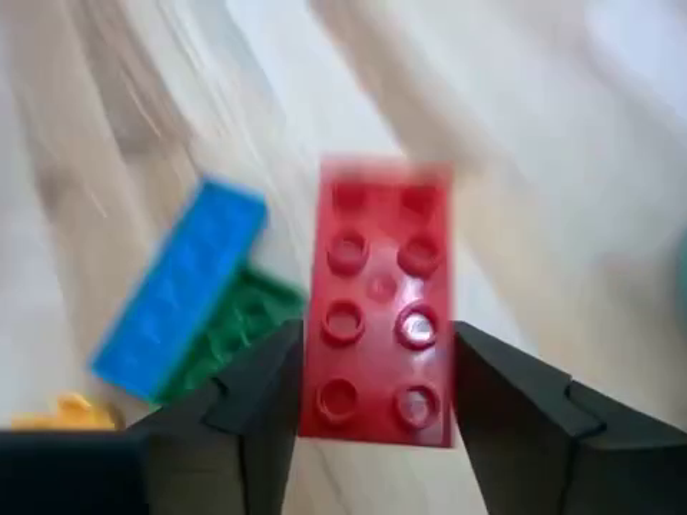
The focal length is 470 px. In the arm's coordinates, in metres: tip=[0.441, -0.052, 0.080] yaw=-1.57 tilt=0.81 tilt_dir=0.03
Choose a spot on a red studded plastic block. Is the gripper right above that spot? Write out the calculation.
Red studded plastic block: pixel (378, 298)
Where the gripper would land: (377, 338)
Offset right in the picture ≈ 0.000 m
Offset up in the picture ≈ 0.007 m
Picture right, in the arm's axes = (cos(yaw), sin(yaw)) = (cos(-1.57), sin(-1.57)) = (0.001, -1.000)
Picture up, in the arm's axes = (-sin(yaw), cos(yaw)) = (1.000, 0.001)
Move = offset right * picture right + offset up * picture up = 0.000 * (0.001, -1.000) + 0.007 * (1.000, 0.001) = (0.007, 0.000) m
Goal = tip + move = (0.441, -0.052) + (0.007, 0.000) = (0.448, -0.052) m
Distance to move = sqrt(0.007^2 + 0.000^2) = 0.007 m
Lined up (within 0.02 m)? 0.007 < 0.02, so yes
